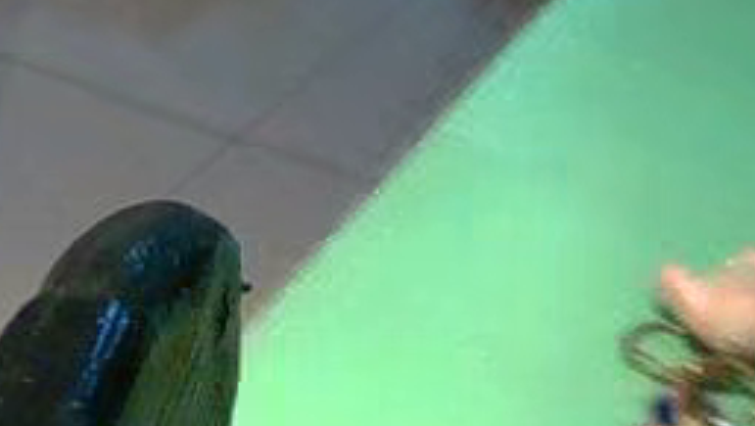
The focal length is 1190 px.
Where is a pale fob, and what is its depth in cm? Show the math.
Pixel: (744, 309)
Edge pixels: (727, 262), (748, 359)
Size in the image = √((748 − 727)² + (359 − 262)²) = 99 px
Actual size ≈ 2.7 cm
Distance from the camera = focal length × actual size ÷ size in the image = 1190 × 2.7 ÷ 99 = 32.5 cm
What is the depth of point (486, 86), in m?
0.42
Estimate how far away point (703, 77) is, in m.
0.43
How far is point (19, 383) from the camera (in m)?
0.07
